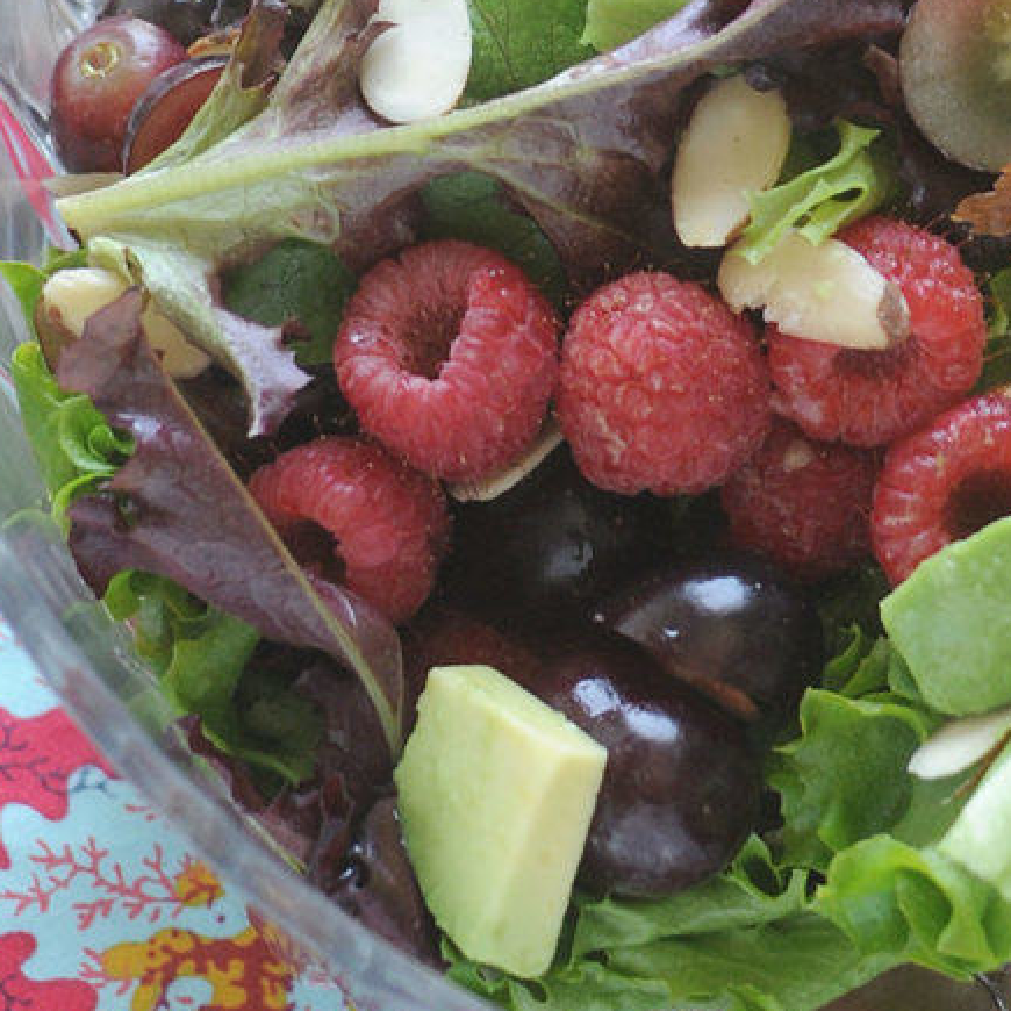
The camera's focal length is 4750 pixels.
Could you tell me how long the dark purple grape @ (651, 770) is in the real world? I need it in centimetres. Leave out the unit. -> 2.2
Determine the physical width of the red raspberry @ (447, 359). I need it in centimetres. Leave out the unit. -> 1.9
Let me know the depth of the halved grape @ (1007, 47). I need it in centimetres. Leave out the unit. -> 41.6
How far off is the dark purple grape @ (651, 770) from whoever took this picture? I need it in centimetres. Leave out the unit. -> 40.1
